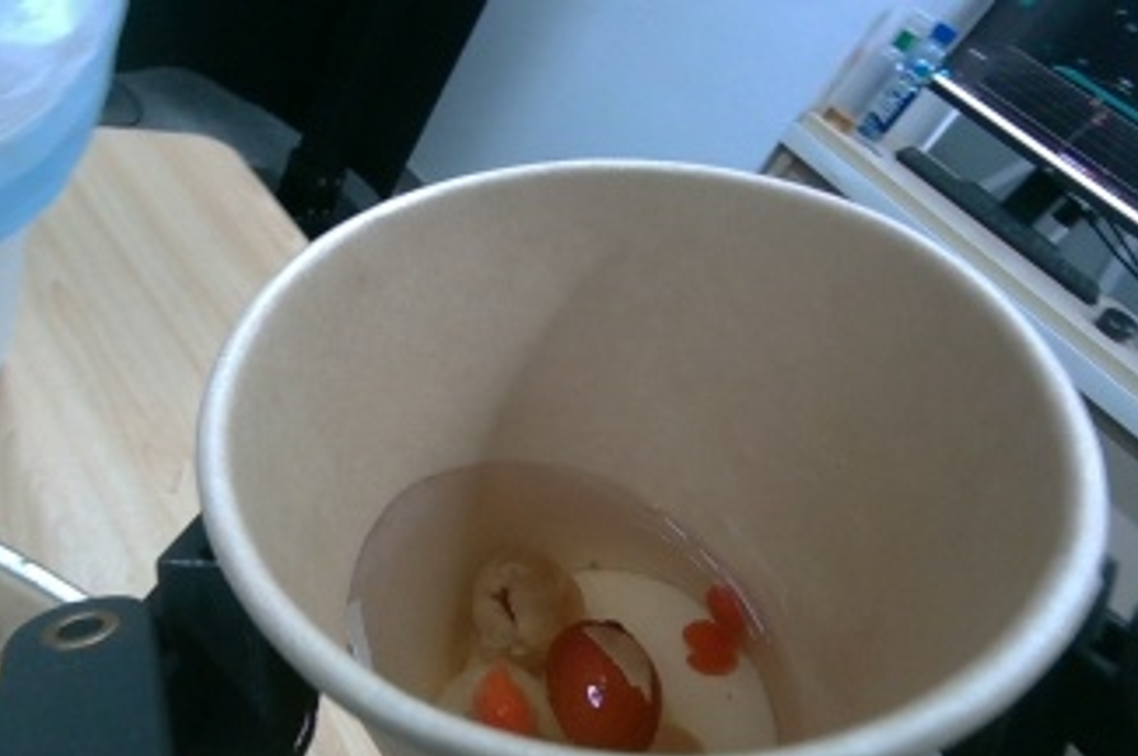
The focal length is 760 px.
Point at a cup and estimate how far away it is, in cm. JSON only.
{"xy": [670, 327], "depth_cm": 12.3}
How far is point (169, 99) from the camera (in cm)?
156.9
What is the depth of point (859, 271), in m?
0.09
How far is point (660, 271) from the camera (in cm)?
11.6
